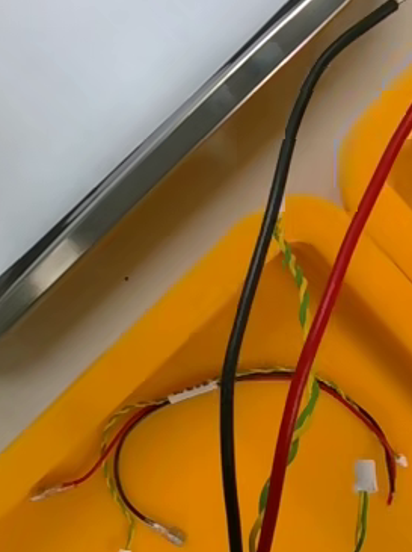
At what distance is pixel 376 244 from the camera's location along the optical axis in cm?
19.2

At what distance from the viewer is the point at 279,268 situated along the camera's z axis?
25.8cm

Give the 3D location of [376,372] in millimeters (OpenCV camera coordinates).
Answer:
(76, 43, 260)

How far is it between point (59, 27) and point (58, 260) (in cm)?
9.7

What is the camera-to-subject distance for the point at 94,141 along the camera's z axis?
261 millimetres

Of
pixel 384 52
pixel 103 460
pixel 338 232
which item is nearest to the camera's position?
pixel 338 232

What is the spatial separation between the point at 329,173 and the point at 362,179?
0.068 meters

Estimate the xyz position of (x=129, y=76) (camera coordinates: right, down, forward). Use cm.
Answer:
(-3.1, -8.1, 25.6)

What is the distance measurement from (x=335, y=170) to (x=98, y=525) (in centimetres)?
20.0

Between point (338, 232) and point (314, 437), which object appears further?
point (314, 437)

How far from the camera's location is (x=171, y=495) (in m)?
0.278

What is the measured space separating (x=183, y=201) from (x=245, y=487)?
0.135 metres

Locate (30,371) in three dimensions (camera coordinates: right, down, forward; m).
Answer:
(-0.082, 0.045, 0.281)

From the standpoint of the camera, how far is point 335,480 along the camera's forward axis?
0.877ft

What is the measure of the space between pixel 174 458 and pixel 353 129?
169 millimetres

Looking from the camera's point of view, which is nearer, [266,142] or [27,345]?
[266,142]

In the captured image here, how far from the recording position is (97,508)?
0.928 feet

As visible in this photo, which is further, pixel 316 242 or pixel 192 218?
pixel 192 218

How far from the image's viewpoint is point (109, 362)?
0.206 m

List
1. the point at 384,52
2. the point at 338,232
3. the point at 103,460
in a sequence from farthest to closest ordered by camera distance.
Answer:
the point at 103,460, the point at 384,52, the point at 338,232

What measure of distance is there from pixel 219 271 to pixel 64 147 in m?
0.105

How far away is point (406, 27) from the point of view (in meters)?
0.246

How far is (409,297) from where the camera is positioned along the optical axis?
192 millimetres
